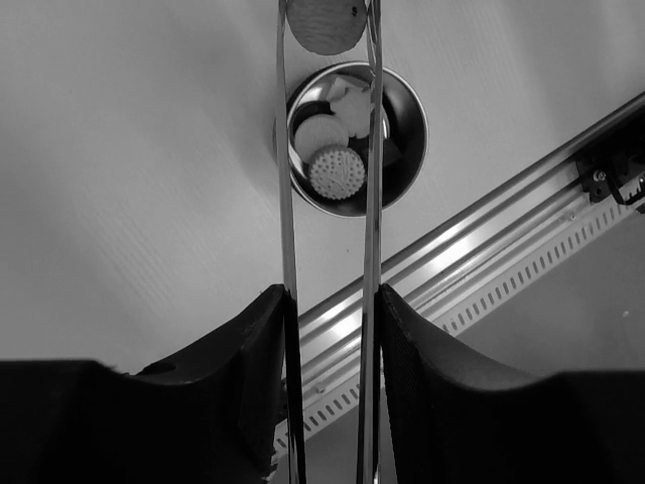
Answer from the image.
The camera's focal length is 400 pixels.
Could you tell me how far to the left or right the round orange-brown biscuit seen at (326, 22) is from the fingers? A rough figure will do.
left: 3 millimeters
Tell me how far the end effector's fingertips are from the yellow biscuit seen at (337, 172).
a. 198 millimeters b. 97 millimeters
a. 198 millimeters
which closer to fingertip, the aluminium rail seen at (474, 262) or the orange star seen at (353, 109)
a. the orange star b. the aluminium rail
a. the orange star
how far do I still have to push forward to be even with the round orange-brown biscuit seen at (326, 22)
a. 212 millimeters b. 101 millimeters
b. 101 millimeters
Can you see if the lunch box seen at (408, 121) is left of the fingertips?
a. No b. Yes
a. No
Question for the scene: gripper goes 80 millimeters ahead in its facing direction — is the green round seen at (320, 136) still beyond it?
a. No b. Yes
b. Yes
